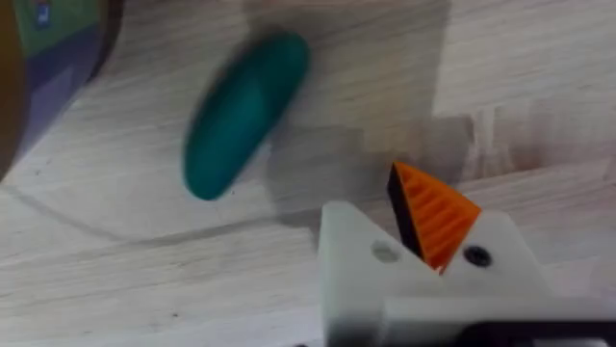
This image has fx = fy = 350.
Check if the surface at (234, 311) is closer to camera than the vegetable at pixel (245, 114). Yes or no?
no
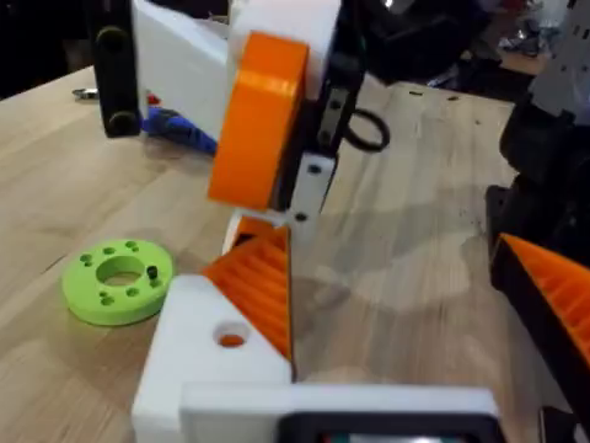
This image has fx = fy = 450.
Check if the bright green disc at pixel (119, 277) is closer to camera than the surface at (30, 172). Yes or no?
yes
